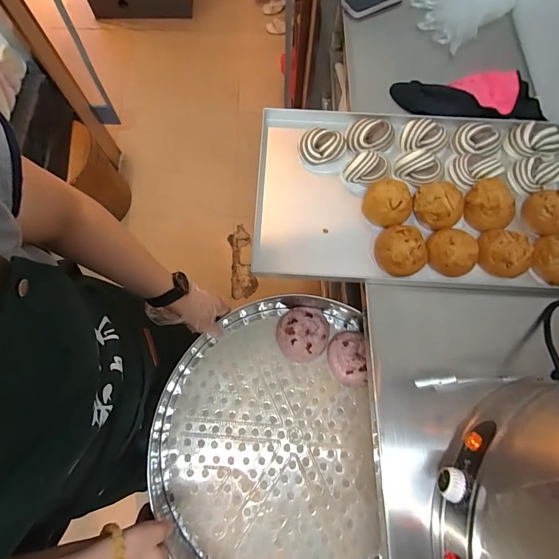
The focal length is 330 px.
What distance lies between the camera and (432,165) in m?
0.614

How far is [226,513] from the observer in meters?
0.602

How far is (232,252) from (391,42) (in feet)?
3.165

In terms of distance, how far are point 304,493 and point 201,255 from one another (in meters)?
1.091

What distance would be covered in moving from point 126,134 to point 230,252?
0.895 metres

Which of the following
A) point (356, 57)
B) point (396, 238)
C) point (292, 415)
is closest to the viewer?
point (396, 238)

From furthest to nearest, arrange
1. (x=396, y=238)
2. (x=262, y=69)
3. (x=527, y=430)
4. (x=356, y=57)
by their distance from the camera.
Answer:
1. (x=262, y=69)
2. (x=356, y=57)
3. (x=396, y=238)
4. (x=527, y=430)

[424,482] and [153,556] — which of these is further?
[424,482]

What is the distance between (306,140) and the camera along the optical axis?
0.637 meters

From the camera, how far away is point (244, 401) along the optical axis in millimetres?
663

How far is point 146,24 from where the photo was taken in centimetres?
206.0

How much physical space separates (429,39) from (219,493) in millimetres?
1104

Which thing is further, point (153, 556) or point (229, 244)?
point (229, 244)

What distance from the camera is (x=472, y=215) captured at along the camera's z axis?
0.601 metres

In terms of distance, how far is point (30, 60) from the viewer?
43.24 inches

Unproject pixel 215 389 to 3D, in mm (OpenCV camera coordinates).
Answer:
(-129, 221, 665)

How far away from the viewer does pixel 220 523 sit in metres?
0.597

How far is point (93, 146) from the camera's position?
132.1 centimetres

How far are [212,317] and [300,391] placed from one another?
258 millimetres

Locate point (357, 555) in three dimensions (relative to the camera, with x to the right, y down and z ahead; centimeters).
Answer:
(13.8, 48.7, 58.6)

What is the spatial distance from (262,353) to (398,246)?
1.121 feet

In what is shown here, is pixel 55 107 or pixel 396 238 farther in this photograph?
pixel 55 107

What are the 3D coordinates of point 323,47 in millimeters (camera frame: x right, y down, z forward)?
(142, -752, 1077)
